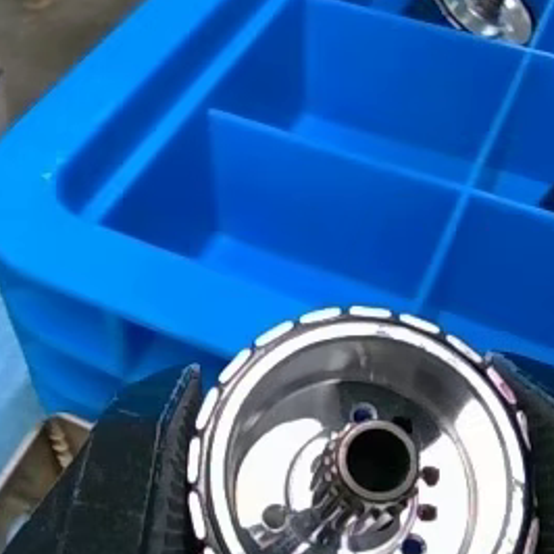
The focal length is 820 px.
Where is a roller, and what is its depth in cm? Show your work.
Position in the image: (365, 490)
Endpoints: (191, 505), (525, 471)
Size in pixels = √((525 − 191)² + (505 − 471)²) = 336 px
True size ≈ 3.3 cm
Depth = focal length × true size / size in pixels = 820 × 3.3 / 336 = 8.1 cm
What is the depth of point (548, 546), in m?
0.079
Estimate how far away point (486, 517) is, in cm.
7.9
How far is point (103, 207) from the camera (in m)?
0.140
